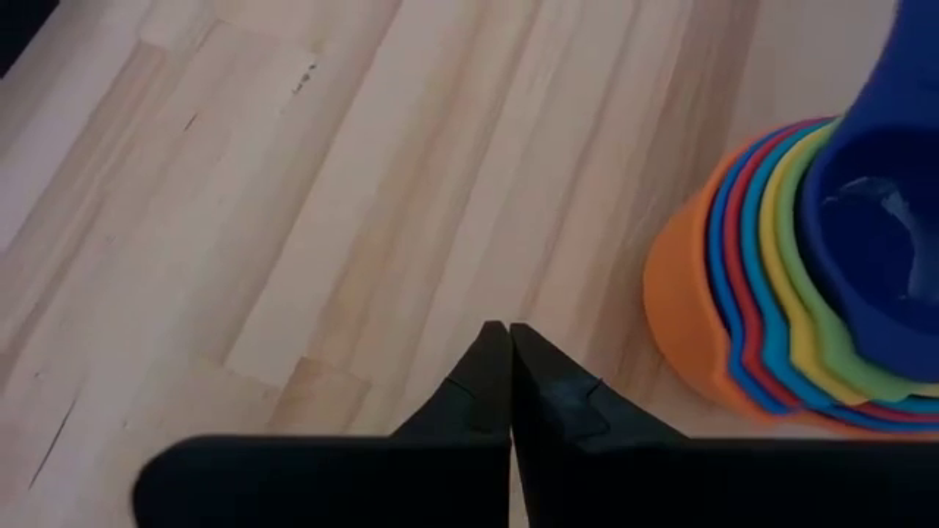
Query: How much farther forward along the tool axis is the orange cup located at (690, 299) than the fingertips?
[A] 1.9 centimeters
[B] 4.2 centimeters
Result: [A]
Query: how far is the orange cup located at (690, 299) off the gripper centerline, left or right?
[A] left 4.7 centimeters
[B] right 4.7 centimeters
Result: [B]
